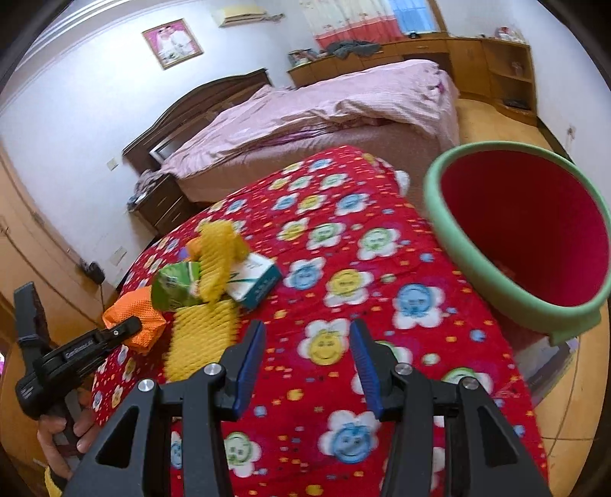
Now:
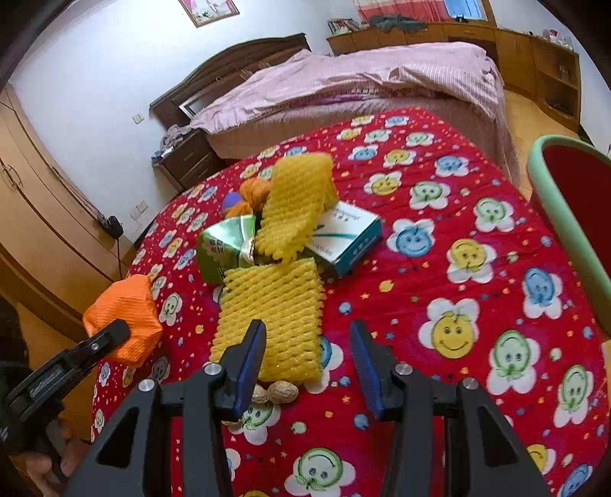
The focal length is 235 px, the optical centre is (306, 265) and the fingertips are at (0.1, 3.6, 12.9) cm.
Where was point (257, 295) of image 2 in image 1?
[195, 326]
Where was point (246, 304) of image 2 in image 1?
[188, 332]
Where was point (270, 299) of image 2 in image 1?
[202, 328]
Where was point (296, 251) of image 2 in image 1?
[218, 294]
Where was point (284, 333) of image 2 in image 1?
[208, 350]
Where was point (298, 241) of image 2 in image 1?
[219, 287]
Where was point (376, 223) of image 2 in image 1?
[272, 268]
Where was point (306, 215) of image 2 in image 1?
[220, 268]
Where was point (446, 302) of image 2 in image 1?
[322, 323]
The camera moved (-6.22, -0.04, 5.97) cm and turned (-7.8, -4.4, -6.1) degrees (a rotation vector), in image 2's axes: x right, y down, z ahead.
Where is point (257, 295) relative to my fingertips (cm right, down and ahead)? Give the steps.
In image 1: (195, 326)
Lens distortion: too large to triangulate
Estimated depth ≈ 15.5 cm
Right of the camera = (x − centre x) × depth / focal length = (257 − 306) × 15.5 / 235 = -3.2 cm
Down from the camera = (y − centre y) × depth / focal length = (295 − 265) × 15.5 / 235 = 2.0 cm
Offset = (right, down, depth) − fingertips = (-3.2, 2.0, 15.5) − (0.1, 3.6, 12.9) = (-3.3, -1.6, 2.6) cm
Between the fingers? no
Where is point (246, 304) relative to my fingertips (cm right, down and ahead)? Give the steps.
In image 1: (188, 332)
Lens distortion: too large to triangulate
Estimated depth ≈ 15.6 cm
Right of the camera ≈ -4.1 cm
Down from the camera ≈ 2.7 cm
Offset = (right, down, depth) − fingertips = (-4.1, 2.7, 15.6) − (0.1, 3.6, 12.9) = (-4.2, -0.9, 2.7) cm
Between the fingers? no
